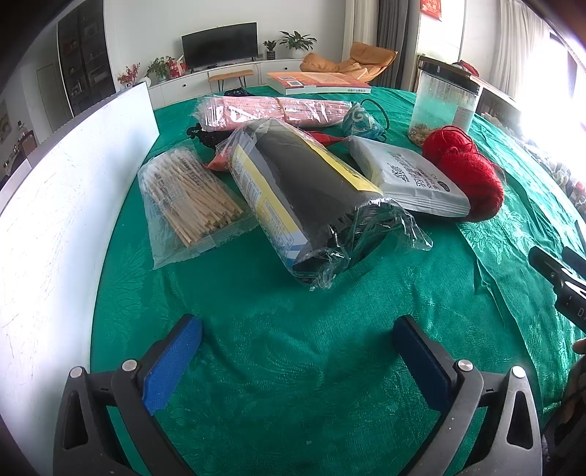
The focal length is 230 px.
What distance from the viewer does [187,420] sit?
78 mm

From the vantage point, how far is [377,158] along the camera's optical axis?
15.0 cm

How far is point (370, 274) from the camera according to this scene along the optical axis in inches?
5.16

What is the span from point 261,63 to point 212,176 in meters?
2.708

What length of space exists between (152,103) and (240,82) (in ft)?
3.629

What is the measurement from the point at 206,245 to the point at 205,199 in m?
0.037

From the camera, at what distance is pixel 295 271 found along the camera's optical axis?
97 mm

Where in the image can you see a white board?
(62,205)

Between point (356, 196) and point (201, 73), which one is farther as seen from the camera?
point (201, 73)

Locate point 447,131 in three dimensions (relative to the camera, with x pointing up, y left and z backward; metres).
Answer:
(0.119, -0.150, -0.165)

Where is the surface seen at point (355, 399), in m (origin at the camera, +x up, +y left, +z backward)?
(-0.071, -0.028, -0.088)

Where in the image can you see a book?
(315, 80)

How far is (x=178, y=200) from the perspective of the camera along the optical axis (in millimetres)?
145

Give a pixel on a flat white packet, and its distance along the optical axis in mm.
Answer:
(406, 179), 131 mm

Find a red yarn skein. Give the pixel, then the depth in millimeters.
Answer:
(465, 172), 130 millimeters

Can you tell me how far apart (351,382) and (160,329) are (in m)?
0.107

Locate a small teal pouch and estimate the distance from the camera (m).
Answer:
[360,122], 0.206 m

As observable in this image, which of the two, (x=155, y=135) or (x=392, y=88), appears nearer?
(x=155, y=135)

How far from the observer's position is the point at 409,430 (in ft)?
0.245

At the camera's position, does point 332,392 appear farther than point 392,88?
No

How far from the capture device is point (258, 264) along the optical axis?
13.4 cm

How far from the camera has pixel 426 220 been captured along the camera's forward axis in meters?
0.160
